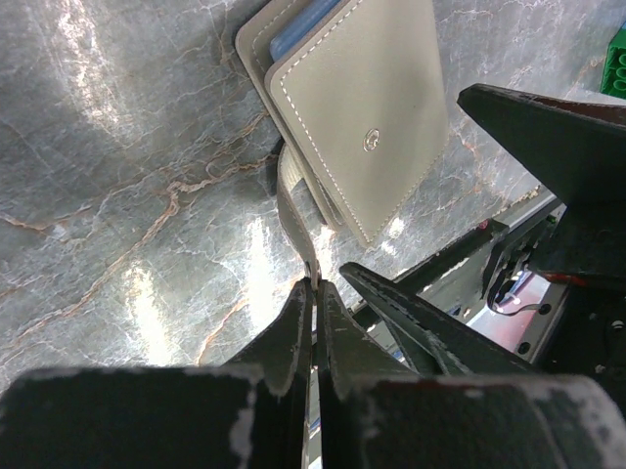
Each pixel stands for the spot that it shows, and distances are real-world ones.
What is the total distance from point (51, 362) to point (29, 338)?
13mm

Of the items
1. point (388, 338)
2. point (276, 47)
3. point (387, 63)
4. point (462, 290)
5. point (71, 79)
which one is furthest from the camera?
point (462, 290)

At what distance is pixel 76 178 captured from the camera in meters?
0.11

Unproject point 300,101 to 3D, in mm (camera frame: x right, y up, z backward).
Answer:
(-4, 40, -127)

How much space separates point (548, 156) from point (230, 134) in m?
0.14

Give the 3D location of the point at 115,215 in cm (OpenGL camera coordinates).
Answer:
(-5.7, 0.6, -12.4)

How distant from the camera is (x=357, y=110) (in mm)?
148

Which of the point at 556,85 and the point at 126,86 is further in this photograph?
the point at 556,85

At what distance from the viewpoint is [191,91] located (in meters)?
0.12

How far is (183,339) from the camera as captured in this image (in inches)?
6.64

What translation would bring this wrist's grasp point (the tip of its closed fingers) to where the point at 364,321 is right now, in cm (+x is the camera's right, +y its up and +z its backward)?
(3.3, -3.9, -13.1)

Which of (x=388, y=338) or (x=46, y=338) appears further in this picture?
(x=388, y=338)

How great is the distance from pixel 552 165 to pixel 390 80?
0.08 metres

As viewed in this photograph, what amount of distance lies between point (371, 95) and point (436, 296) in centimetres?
24.0

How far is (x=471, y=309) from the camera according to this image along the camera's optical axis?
43.1 centimetres

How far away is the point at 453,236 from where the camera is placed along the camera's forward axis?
318 millimetres

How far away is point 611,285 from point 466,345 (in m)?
0.08

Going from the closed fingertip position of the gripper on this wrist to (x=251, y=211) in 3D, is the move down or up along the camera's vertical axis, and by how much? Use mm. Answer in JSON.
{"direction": "up", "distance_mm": 28}

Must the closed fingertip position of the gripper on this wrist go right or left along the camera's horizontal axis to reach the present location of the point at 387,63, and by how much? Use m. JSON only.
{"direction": "right", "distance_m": 0.026}

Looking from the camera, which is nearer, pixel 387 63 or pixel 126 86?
pixel 126 86

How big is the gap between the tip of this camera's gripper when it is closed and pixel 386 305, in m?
0.03

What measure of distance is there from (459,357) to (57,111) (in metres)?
0.13

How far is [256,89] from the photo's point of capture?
136 millimetres

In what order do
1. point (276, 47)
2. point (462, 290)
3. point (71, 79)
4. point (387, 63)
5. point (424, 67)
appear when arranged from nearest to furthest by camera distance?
point (71, 79) < point (276, 47) < point (387, 63) < point (424, 67) < point (462, 290)

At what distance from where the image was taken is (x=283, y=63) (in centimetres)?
11.8

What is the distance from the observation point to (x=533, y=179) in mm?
391

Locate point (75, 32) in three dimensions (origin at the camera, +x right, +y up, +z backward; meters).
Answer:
(-0.054, 0.046, -0.096)
